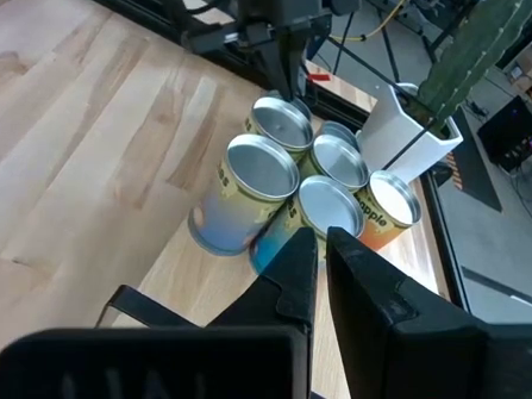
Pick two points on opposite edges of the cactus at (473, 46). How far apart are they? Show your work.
Real size ≈ 6.5 cm
Opposite edges: (456, 32), (495, 64)
Size in pixels = √((495 − 456)² + (64 − 32)²) = 50 px
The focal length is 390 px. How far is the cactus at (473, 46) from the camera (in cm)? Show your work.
Distance from the camera = focal length × real size / size in pixels = 390 × 6.5 / 50 = 50.7 cm
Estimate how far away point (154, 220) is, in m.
0.395
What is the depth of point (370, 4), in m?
4.311
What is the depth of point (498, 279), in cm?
223.4
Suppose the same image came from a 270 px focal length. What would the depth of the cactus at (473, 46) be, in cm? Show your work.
Distance from the camera = focal length × real size / size in pixels = 270 × 6.5 / 50 = 35.1 cm
